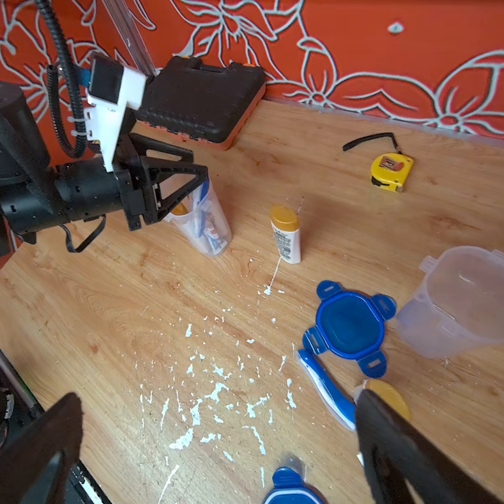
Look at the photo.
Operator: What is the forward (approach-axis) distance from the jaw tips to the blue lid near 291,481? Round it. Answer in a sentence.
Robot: The forward offset of the blue lid near 291,481 from the gripper's fingertips along the gripper's axis is 0.12 meters.
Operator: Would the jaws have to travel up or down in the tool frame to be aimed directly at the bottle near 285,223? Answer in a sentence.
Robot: In the tool frame, pointing straight at the bottle near 285,223 requires the gripper to move down.
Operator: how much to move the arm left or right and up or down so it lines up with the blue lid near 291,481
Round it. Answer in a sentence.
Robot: For a straight-on approach to the blue lid near 291,481, shift the end effector 0.08 meters right and 0.29 meters down.
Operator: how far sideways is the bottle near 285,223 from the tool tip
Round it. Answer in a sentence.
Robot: Centering the tool tip on the bottle near 285,223 calls for a sideways translation of 0.08 meters right.
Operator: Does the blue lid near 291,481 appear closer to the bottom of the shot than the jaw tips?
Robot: Yes.
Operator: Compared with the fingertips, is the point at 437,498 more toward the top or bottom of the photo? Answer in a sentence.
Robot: The point at 437,498 is nearer the bottom of the photo than the fingertips.
